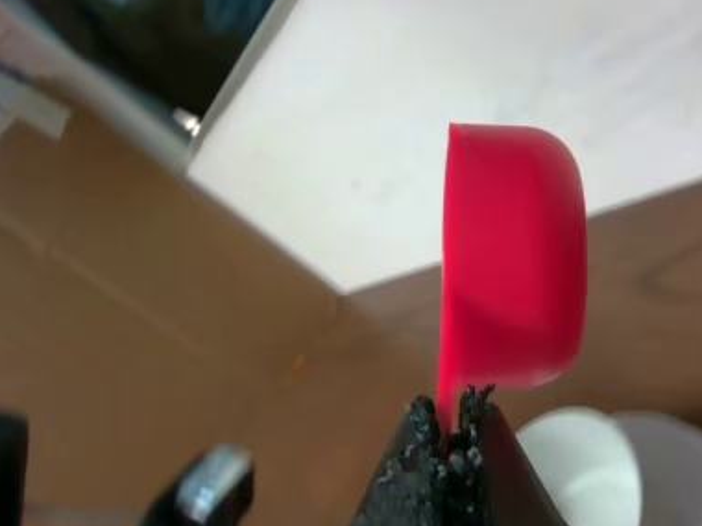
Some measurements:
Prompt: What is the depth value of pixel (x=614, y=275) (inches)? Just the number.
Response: 19.8

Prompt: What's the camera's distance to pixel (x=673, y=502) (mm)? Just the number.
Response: 279

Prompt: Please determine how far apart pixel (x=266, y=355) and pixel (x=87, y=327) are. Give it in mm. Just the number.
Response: 281

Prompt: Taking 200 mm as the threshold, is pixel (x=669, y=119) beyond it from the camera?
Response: Yes.

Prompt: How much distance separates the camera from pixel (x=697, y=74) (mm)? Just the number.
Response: 407

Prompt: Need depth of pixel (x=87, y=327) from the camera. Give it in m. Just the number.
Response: 0.957

